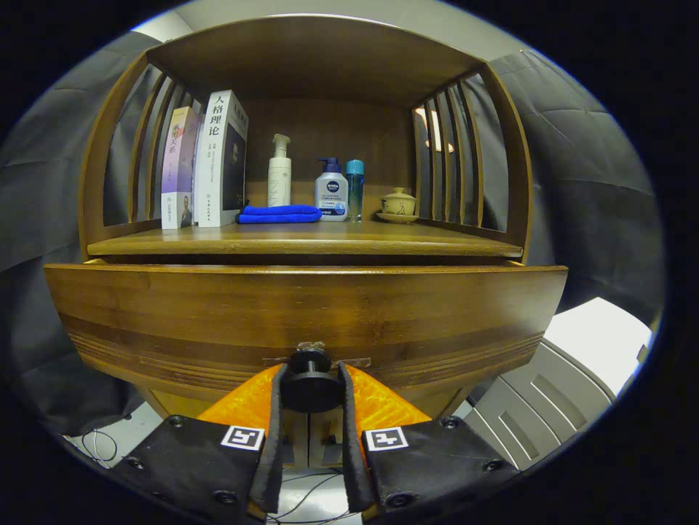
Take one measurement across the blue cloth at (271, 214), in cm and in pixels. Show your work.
Actual span ≈ 13.1 cm
Edge pixels: (239, 215), (321, 213)
Apparent span = √((321 − 239)² + (215 − 213)²) = 82 px
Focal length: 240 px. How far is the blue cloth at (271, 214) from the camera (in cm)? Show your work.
Depth = focal length × actual span / apparent span = 240 × 13.1 / 82 = 38.3 cm
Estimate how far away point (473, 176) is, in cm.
29.7
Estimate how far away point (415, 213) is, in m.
0.517
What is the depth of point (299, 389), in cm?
11.0
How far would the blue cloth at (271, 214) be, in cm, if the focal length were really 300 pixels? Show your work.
Depth = focal length × actual span / apparent span = 300 × 13.1 / 82 = 47.9 cm
